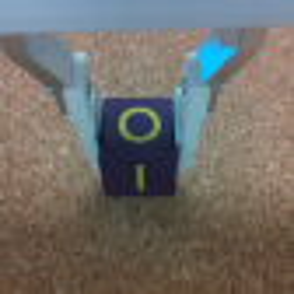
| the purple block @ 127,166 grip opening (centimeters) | 3 |
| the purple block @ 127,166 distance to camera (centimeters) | 18 |
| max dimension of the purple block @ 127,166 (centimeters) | 5 |
